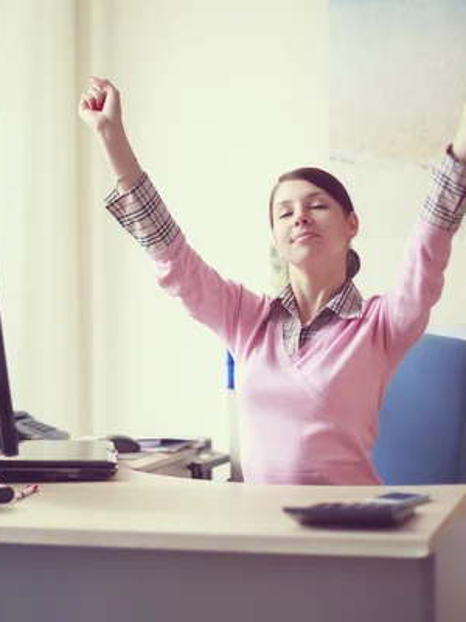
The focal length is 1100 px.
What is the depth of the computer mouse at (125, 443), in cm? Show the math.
Edge pixels: (105, 438), (141, 450)
Real span parallel to the image plane ≈ 8.3 cm
Apparent span = √((141 − 105)² + (450 − 438)²) = 38 px
Distance = focal length × real span ÷ apparent span = 1100 × 8.3 ÷ 38 = 240.3 cm
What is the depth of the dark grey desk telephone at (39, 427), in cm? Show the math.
Edge pixels: (17, 433), (69, 433)
Real span parallel to the image plane ≈ 11.7 cm
Apparent span = 69 − 17 = 52 px
Distance = focal length × real span ÷ apparent span = 1100 × 11.7 ÷ 52 = 247.5 cm
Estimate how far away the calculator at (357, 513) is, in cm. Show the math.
Edge pixels: (284, 511), (413, 511)
Real span parallel to the image plane ≈ 15.1 cm
Apparent span = 413 − 284 = 129 px
Distance = focal length × real span ÷ apparent span = 1100 × 15.1 ÷ 129 = 128.8 cm
